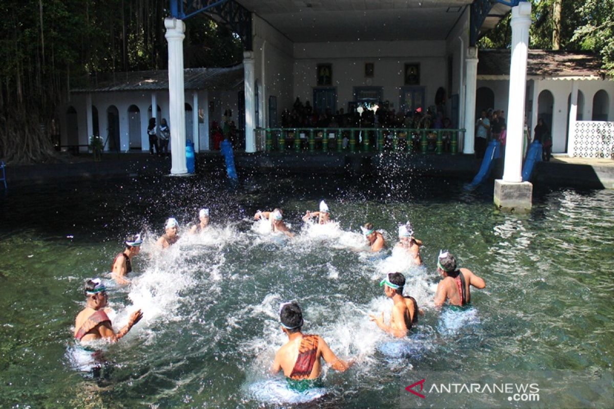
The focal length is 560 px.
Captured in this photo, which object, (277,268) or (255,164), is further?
(255,164)

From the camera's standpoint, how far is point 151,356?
629cm

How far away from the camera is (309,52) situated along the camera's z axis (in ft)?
93.0

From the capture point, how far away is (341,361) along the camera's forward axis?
5.57 meters

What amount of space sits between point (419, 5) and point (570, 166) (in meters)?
7.64

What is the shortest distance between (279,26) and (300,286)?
18.1m

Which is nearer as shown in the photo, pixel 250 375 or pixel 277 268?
pixel 250 375

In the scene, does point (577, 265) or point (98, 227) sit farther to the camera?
point (98, 227)

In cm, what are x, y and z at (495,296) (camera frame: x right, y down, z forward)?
(264, 129, 794)

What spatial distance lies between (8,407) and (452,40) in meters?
23.5

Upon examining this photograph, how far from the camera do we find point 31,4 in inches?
756

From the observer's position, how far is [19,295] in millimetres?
8133

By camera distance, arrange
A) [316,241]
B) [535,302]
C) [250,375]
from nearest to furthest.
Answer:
[250,375], [535,302], [316,241]

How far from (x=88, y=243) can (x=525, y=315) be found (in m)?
8.00

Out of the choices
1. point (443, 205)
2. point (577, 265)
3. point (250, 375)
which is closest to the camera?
point (250, 375)

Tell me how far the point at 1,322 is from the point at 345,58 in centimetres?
2359

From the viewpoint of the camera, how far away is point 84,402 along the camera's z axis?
533cm

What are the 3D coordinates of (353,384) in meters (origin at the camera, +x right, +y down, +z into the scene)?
(0.46, 1.79, 5.60)

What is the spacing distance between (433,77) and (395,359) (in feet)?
77.6

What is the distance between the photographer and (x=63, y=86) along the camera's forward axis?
2277 centimetres

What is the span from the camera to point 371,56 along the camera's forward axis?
92.0ft

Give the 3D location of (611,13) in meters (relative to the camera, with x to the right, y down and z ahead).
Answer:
(11.43, -7.20, 21.22)

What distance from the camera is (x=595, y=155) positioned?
21.4 meters
